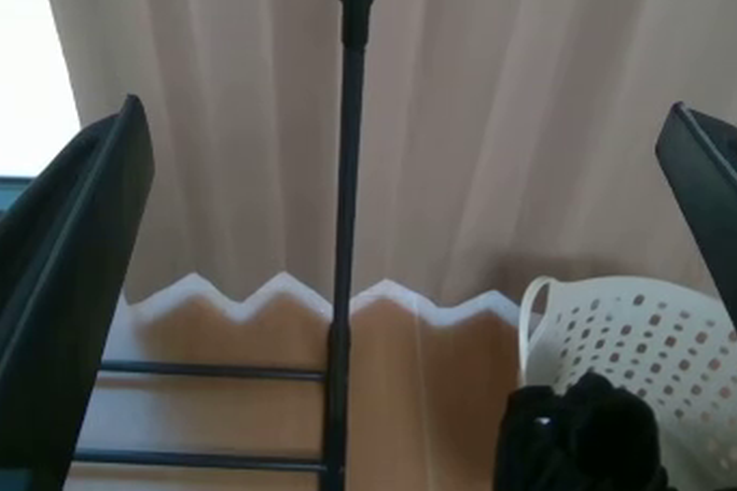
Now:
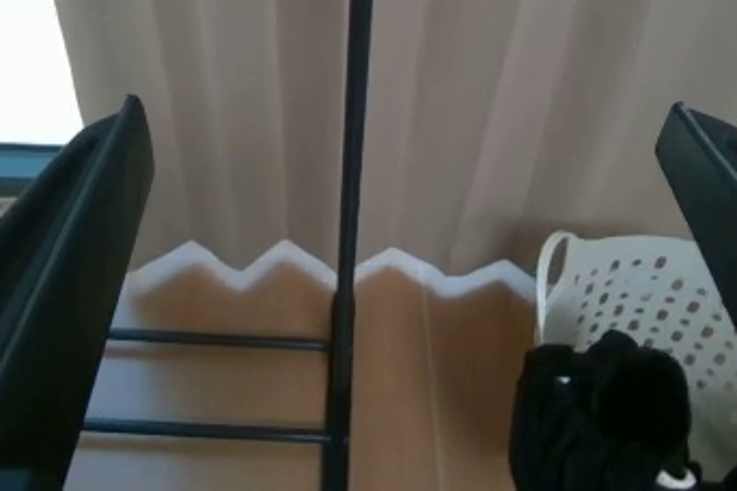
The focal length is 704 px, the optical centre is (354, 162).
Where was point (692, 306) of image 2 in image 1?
[669, 341]
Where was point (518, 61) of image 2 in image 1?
[512, 93]
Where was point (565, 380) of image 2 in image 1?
[545, 420]
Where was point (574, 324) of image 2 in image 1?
[557, 358]
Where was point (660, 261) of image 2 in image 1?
[638, 299]
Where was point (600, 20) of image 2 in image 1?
[594, 55]
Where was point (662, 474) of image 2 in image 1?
out of view
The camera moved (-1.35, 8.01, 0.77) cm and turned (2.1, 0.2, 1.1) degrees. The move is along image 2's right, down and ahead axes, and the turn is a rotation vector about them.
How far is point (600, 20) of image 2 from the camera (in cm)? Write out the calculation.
Match in image 1: (594, 55)
Lens distortion: small
Without the rotation = (594, 55) rotated by (-2.1, -0.2, -1.1) degrees = (588, 77)
Parallax in y = 77 - 20 = 57 px
Pixels from centre = 77 - 162 = -85 px
Depth = (focal length * move down - pixels from centre * move ahead) / parallax = (704 * 8.01 - (-85) * 0.77) / 57 = (5639.04 - (-65.45)) / 57 = 5704.49 / 57 = 100.1 cm
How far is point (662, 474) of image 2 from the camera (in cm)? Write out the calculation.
Match in image 1: out of view, so can't triangulate
Depth by eye ~ 72.0 cm
